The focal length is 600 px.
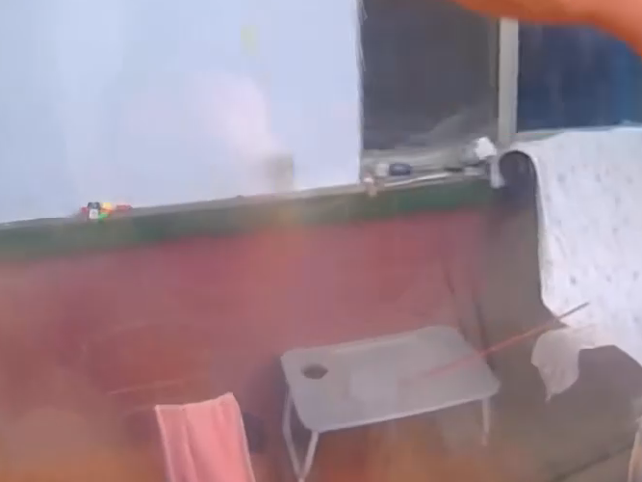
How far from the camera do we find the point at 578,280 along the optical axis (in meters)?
1.655

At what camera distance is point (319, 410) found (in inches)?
65.57

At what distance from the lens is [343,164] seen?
63.68 inches

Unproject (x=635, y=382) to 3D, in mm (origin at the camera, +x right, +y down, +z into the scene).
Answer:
(756, 353, 1261)

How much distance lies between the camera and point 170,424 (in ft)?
3.921

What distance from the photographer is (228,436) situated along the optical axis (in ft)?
4.110

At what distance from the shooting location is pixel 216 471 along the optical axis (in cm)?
124.0

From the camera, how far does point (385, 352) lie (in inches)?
64.91

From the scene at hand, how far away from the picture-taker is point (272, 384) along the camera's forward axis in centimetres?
164.6

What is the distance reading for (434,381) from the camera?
1657 millimetres
